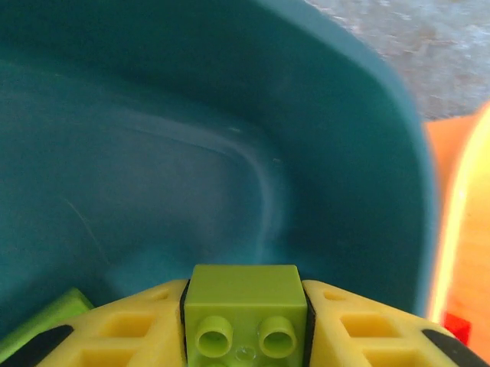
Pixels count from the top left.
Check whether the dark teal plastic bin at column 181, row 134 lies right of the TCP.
no
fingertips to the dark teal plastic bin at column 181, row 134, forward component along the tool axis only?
1.4 in
